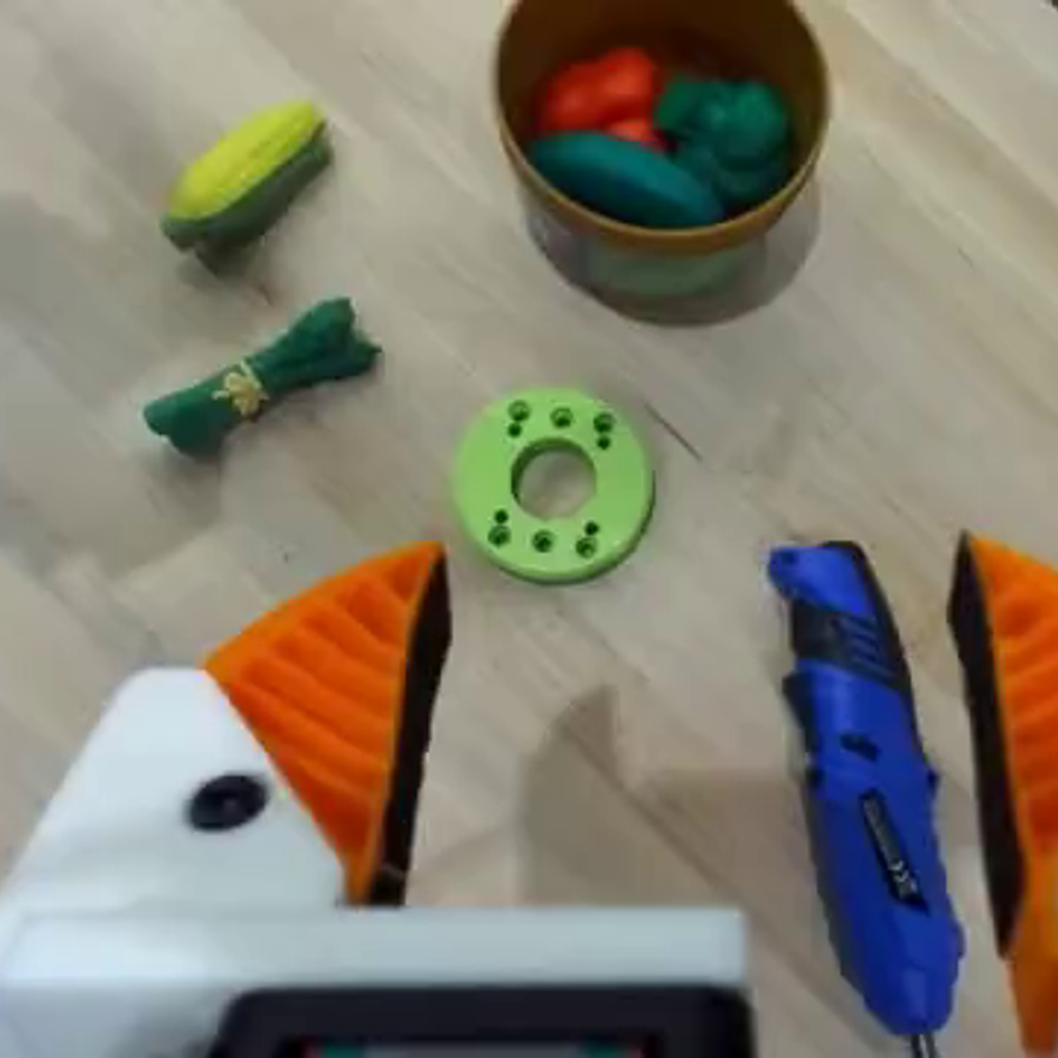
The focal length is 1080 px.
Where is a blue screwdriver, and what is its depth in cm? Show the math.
Location: (871, 783)
Edges: (810, 810), (932, 788)
Apparent size = sqrt((932 - 810)^2 + (810 - 788)^2) = 124 px
Actual size ≈ 5.1 cm
Distance from the camera = focal length * actual size / apparent size = 1080 * 5.1 / 124 = 44.4 cm
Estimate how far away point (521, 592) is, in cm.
48.7
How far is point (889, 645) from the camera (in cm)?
45.8
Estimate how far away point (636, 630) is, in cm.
48.7
